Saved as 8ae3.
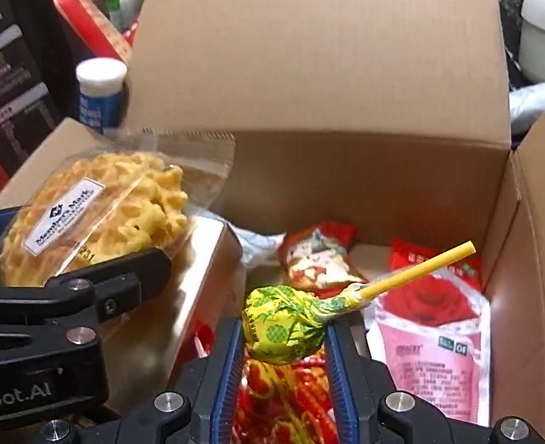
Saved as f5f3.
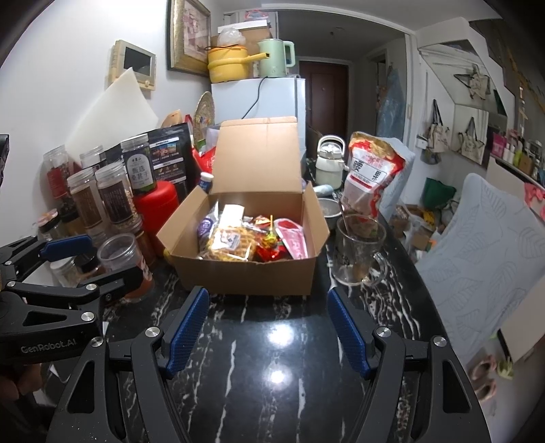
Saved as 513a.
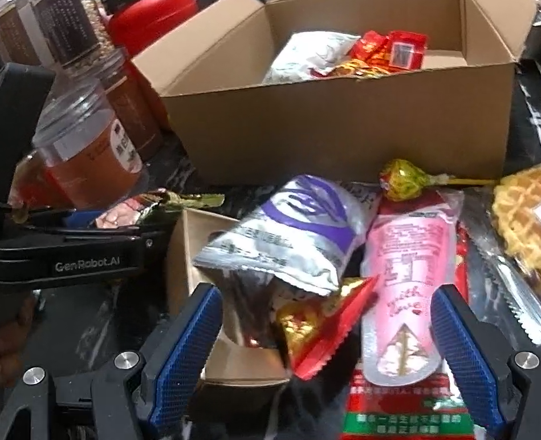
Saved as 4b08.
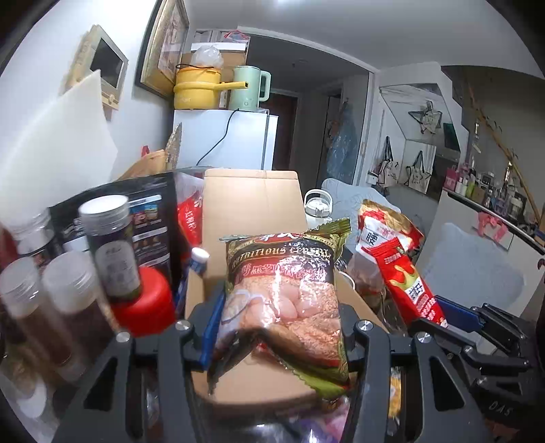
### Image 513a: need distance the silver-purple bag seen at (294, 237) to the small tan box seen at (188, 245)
5.4cm

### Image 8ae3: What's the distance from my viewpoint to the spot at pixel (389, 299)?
17.4cm

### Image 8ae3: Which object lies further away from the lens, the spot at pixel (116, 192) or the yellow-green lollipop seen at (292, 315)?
the spot at pixel (116, 192)

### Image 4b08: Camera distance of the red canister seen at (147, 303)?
21.1cm

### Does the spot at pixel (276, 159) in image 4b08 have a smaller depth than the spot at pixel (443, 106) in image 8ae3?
no

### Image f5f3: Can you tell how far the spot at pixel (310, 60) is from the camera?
270.1cm

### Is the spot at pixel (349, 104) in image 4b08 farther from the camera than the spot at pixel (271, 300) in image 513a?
yes

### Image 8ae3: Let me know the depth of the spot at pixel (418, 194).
19.4cm

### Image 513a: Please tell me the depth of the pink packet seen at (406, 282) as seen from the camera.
13.9cm

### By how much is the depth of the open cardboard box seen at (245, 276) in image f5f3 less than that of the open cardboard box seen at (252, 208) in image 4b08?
12.5cm

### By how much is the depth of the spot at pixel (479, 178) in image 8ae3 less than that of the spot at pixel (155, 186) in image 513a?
14.7cm

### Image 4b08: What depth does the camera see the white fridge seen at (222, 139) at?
90.1cm

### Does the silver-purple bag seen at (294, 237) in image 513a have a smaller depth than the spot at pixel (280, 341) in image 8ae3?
no

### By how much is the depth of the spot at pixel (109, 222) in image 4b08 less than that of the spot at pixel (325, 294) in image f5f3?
19.1cm

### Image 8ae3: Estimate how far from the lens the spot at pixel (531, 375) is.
10.3cm

